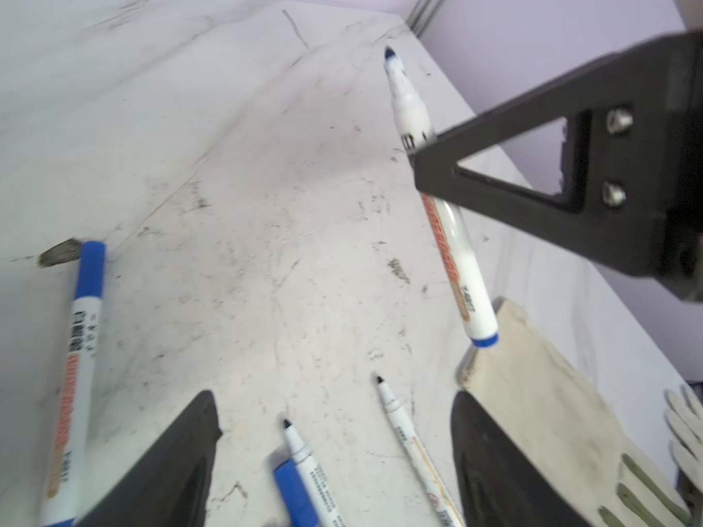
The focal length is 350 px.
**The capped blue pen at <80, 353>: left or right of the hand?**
Hmm, left.

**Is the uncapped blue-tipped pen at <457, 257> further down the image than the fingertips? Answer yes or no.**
No.

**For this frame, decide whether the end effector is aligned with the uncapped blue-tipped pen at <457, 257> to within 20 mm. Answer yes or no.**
No.

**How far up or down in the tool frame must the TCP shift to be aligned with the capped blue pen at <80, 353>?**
Go 59 mm down.

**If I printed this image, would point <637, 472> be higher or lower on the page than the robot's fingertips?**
In the image, point <637, 472> appears lower than the robot's fingertips.

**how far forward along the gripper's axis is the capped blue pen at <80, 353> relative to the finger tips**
Estimated 73 mm.

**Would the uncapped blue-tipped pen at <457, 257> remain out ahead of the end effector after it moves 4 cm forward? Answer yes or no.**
Yes.

